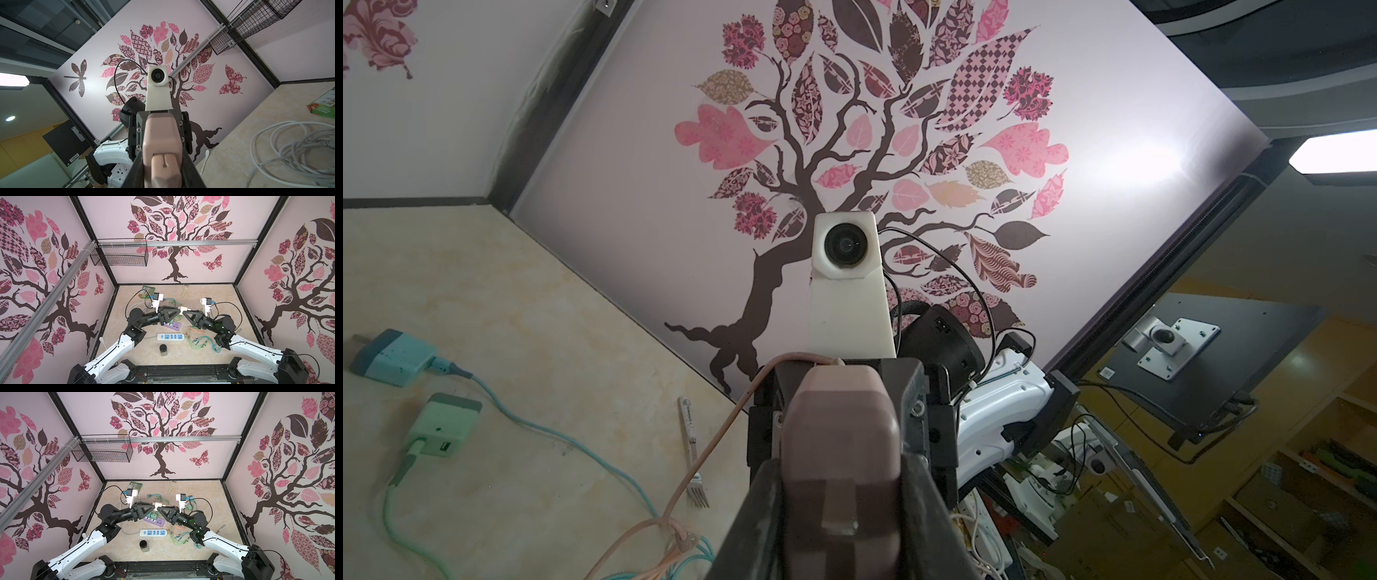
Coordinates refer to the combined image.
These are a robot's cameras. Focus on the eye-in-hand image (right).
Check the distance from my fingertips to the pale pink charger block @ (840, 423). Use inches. 0.8
